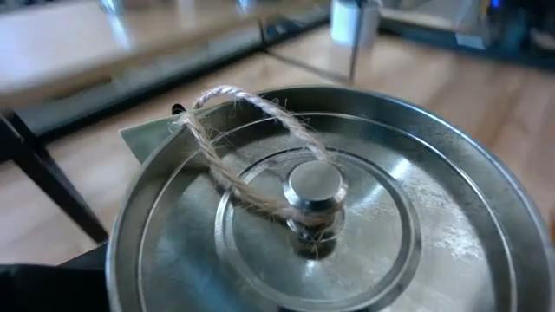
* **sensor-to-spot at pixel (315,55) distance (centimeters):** 54.2
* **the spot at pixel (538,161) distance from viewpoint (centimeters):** 32.6
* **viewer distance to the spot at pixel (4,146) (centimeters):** 16.4
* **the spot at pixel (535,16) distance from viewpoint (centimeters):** 46.4
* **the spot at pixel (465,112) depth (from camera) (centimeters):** 40.4
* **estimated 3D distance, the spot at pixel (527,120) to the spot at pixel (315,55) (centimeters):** 35.0
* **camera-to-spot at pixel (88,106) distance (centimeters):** 38.9
